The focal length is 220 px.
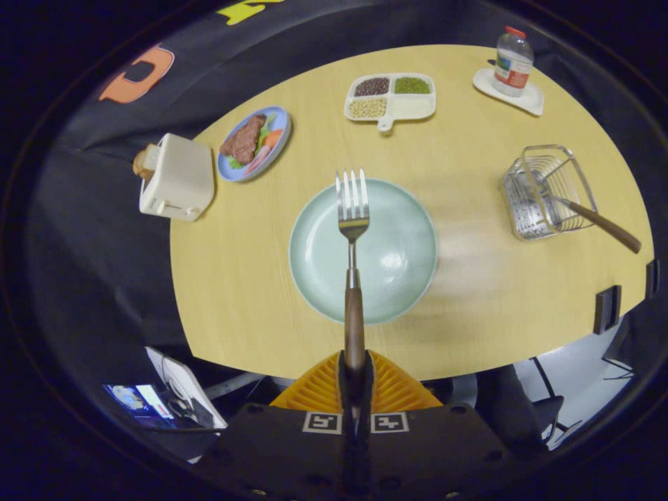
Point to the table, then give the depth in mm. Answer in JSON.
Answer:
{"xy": [246, 306], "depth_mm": 393}

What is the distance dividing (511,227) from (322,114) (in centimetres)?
40.0

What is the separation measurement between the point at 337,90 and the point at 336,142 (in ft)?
0.621

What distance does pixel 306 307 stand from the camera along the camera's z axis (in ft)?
1.104

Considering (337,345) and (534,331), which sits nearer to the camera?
(534,331)

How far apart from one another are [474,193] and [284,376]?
477mm

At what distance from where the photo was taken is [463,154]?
252 millimetres

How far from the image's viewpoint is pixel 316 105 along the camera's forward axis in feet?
1.226

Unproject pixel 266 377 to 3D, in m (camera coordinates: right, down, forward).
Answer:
(-0.488, 0.964, 1.227)

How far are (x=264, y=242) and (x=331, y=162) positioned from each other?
192mm

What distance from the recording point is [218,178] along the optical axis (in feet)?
1.532

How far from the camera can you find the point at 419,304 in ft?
0.869

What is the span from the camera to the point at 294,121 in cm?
39.0

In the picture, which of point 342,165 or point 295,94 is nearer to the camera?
point 342,165

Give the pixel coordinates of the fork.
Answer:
(352,229)

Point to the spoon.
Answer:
[601, 223]

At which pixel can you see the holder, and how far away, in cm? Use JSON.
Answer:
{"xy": [541, 191], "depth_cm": 13.7}

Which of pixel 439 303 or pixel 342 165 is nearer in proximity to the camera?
pixel 439 303

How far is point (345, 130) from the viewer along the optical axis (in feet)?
1.102

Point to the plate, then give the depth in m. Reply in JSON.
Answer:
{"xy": [399, 291], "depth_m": 0.271}

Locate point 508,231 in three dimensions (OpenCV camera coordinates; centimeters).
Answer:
(21.9, -3.0, 22.1)

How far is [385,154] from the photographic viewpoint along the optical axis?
0.302m
